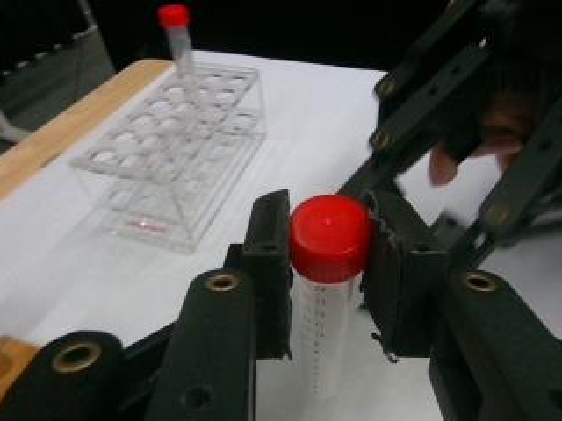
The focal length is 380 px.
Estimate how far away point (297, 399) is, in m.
0.212
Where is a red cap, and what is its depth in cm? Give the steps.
Pixel: (329, 223)
Edge pixels: (290, 239), (367, 239)
Size in pixels = 367 − 290 = 77 px
Physical size ≈ 1.7 cm
Depth = focal length × physical size ÷ size in pixels = 380 × 1.7 ÷ 77 = 8.4 cm
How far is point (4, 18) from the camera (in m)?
1.837
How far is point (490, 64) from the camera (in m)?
0.135
